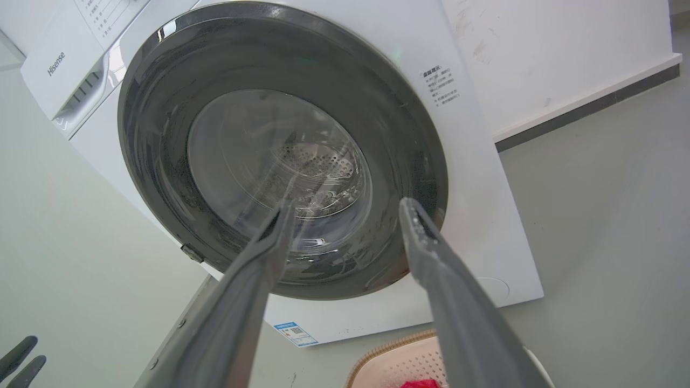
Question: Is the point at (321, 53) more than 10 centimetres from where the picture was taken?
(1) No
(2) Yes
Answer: (2)

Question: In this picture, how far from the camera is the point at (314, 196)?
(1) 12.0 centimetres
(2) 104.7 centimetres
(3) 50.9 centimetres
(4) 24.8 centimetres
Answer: (3)

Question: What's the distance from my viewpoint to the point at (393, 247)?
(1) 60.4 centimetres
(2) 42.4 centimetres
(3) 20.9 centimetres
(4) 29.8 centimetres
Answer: (2)

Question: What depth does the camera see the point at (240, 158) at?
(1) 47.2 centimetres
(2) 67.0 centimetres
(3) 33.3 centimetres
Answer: (1)

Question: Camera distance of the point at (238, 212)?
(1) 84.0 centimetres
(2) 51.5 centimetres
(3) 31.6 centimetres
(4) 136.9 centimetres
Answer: (2)

